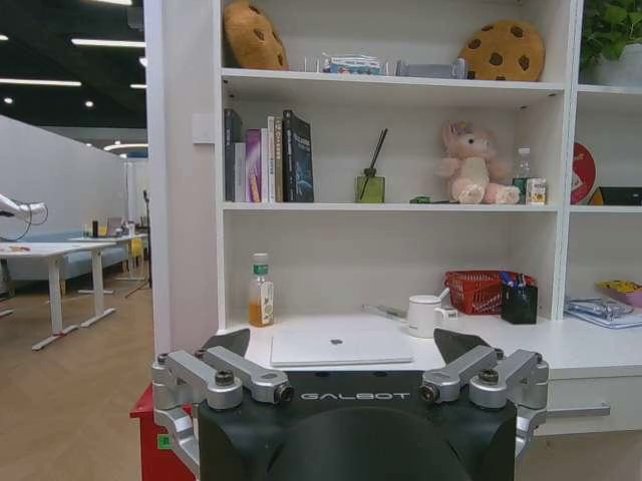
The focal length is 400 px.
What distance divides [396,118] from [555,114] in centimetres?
46.8

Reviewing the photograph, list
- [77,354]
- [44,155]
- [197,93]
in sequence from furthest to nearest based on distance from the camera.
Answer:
[44,155], [77,354], [197,93]

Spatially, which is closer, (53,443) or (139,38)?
(53,443)

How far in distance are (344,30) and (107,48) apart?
21.923ft

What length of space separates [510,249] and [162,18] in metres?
1.38

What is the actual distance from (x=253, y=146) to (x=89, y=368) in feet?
7.77

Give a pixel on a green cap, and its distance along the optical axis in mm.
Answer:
[261, 270], 1100 mm

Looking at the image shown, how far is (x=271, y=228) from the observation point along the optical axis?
1306mm

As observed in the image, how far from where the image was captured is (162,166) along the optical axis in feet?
4.10

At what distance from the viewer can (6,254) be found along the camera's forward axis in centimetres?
272.6

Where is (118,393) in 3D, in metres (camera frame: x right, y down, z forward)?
(-1.199, 0.865, 2.311)

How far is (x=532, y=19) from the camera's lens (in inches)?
49.52

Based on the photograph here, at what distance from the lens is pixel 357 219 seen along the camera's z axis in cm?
133.3

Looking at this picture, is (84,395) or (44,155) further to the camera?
(44,155)

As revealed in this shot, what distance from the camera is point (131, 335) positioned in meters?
3.36

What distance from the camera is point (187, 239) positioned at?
128.8 cm

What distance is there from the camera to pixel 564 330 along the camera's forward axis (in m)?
1.09

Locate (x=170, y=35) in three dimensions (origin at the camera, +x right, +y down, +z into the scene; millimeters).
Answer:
(-476, -660, 1224)
